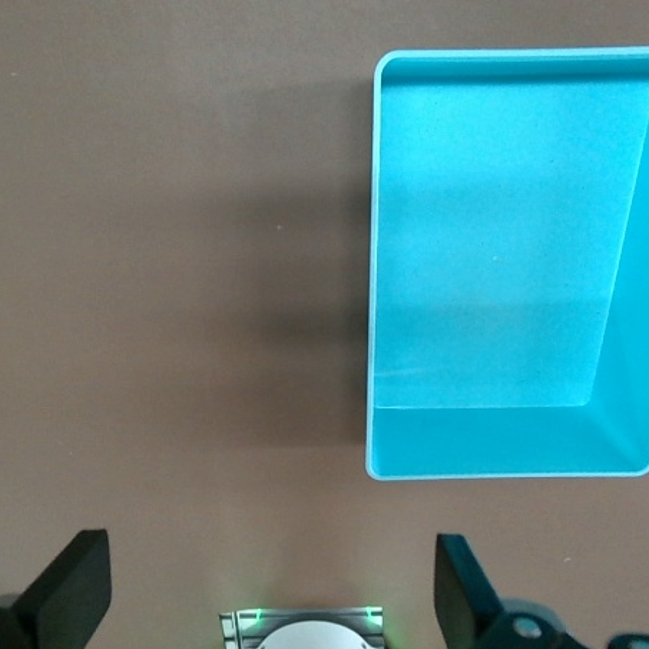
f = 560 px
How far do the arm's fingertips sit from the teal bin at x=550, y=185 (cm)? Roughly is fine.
About 41 cm.

